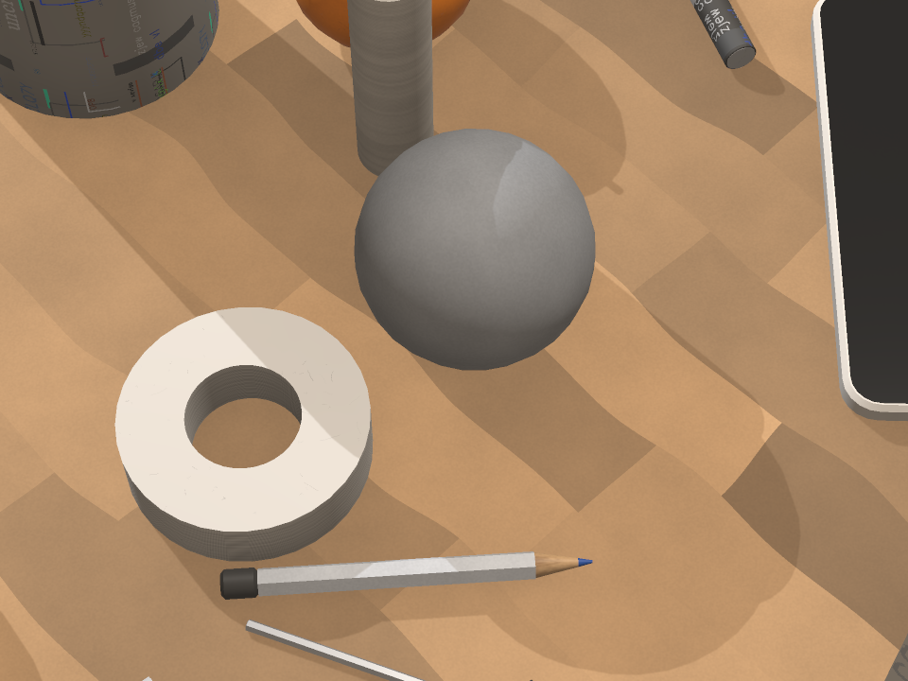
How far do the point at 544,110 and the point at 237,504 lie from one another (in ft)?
0.553

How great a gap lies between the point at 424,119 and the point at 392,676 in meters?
0.166

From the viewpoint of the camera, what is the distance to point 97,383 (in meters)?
0.586

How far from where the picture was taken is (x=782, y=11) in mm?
655

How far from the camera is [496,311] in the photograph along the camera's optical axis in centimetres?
54.1

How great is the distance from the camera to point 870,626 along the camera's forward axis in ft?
1.799

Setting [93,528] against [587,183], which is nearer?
[93,528]

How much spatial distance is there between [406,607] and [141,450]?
8.3 cm

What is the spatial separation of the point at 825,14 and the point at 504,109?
0.346 ft

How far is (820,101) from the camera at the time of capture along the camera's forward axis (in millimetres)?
628

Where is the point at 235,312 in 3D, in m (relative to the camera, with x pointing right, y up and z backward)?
(-0.061, 0.008, -0.576)

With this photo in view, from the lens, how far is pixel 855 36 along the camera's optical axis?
0.639 m

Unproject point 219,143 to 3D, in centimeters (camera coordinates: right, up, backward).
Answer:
(-7.2, 6.0, -62.9)

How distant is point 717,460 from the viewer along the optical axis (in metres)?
0.574

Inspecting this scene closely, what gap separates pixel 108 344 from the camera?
59.3cm

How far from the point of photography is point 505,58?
2.118 feet

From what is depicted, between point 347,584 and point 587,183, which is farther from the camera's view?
point 587,183

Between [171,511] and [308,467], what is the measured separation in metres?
0.038

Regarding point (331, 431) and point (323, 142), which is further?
point (323, 142)

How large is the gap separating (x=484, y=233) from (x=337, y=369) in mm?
62

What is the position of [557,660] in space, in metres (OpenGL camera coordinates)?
(0.027, -0.085, -0.543)
